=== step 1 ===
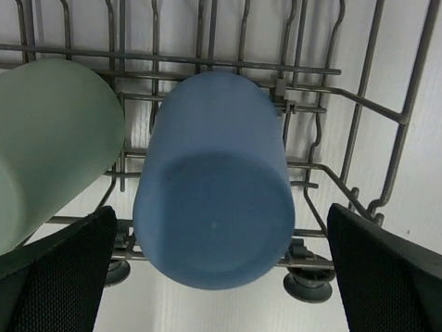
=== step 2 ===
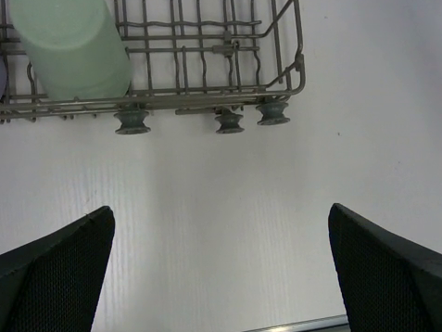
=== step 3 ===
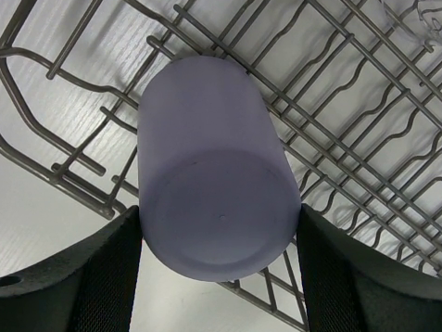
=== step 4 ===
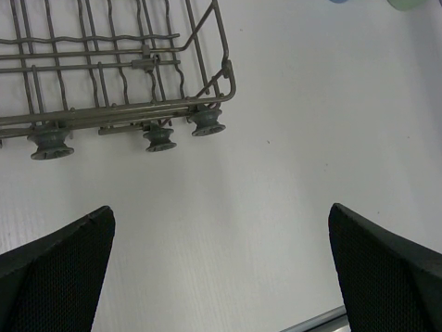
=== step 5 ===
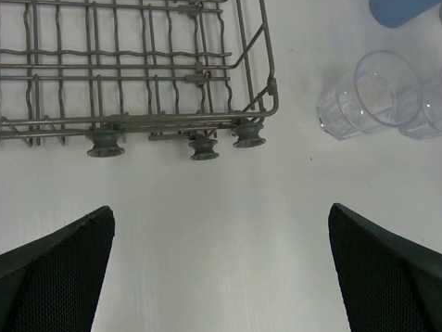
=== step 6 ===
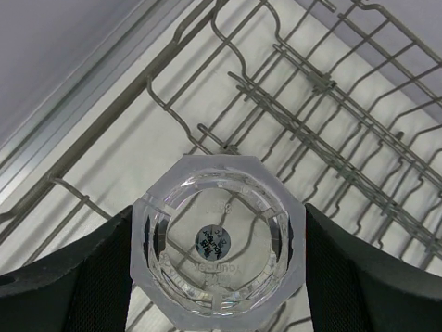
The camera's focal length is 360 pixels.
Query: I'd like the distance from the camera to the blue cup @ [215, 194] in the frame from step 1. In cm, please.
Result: 12.8 centimeters
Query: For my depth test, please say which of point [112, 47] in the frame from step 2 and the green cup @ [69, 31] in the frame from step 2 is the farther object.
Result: Point [112, 47] in the frame from step 2
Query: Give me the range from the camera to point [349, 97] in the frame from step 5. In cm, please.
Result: 37.2 centimeters
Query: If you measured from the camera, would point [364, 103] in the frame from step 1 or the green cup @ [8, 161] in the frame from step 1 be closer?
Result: The green cup @ [8, 161] in the frame from step 1
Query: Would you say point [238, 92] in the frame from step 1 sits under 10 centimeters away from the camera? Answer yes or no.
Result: No
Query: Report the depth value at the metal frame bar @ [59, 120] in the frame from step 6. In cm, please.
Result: 33.7 centimeters
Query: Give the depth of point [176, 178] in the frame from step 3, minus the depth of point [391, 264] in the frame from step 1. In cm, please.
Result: 3.4 centimeters
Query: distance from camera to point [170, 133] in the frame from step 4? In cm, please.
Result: 34.2 centimeters
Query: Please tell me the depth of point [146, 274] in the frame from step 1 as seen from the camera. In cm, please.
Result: 30.5 centimeters
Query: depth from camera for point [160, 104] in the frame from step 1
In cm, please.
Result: 25.5 centimeters
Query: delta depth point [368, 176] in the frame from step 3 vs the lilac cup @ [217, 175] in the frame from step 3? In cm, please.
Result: 16.1 centimeters
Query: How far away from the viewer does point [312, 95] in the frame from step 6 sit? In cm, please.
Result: 37.0 centimeters
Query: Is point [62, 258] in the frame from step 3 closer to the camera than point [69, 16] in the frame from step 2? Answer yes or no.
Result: Yes
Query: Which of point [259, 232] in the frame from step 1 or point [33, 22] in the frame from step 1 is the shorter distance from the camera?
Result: Point [259, 232] in the frame from step 1
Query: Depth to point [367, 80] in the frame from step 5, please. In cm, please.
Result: 40.7 centimeters
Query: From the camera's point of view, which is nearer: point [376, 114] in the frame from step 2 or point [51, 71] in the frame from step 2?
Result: Point [51, 71] in the frame from step 2
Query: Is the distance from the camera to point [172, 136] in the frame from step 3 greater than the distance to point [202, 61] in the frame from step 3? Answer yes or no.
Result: No
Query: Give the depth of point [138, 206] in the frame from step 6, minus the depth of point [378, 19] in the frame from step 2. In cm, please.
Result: -29.8 centimeters
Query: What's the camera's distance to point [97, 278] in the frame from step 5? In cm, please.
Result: 12.8 centimeters
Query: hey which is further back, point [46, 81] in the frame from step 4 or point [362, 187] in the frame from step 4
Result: Point [362, 187] in the frame from step 4
